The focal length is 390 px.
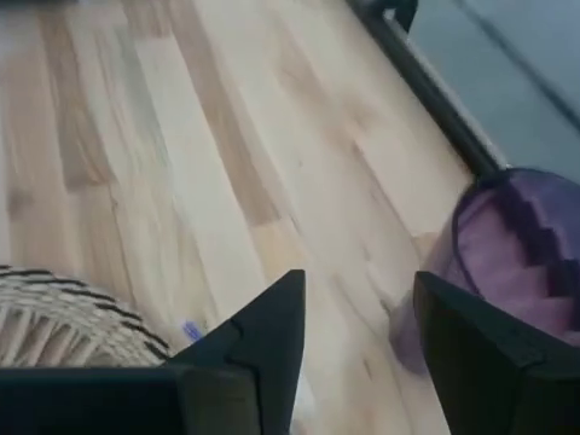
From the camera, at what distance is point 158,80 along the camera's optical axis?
0.430 metres

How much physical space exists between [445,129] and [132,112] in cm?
32.3

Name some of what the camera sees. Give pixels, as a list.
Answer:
- cup (546, 259)

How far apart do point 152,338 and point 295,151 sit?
0.206 meters

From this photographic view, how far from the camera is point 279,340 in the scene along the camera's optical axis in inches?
2.83

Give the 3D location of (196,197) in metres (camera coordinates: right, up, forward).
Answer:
(-0.081, 0.017, 0.349)

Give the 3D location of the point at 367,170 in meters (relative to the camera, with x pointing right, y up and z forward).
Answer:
(0.075, 0.044, 0.369)

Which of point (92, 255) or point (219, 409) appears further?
point (92, 255)

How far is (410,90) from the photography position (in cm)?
43.7

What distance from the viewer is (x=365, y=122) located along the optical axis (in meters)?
0.405

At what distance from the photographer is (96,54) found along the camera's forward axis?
0.448 m

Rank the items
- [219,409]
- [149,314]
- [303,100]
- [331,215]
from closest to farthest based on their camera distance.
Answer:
1. [219,409]
2. [149,314]
3. [331,215]
4. [303,100]

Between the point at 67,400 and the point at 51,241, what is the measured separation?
13.19 inches

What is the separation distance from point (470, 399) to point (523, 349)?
1.8 cm

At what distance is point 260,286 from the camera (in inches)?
11.96

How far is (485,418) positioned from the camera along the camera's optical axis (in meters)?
0.066

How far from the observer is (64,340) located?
274mm

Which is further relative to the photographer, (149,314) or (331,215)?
(331,215)
